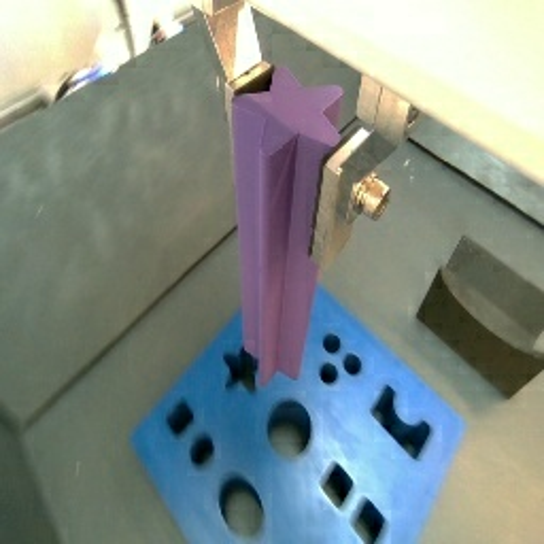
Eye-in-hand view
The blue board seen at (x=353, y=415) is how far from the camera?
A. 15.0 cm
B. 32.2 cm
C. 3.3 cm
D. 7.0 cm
B. 32.2 cm
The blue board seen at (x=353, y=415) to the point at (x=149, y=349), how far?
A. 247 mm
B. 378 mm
A. 247 mm
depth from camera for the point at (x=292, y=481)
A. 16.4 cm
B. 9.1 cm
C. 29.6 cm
C. 29.6 cm
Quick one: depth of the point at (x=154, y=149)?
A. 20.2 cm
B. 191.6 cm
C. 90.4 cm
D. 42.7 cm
D. 42.7 cm
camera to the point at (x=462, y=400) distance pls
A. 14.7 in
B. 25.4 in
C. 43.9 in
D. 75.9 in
A. 14.7 in
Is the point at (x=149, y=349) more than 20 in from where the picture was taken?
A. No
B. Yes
A. No
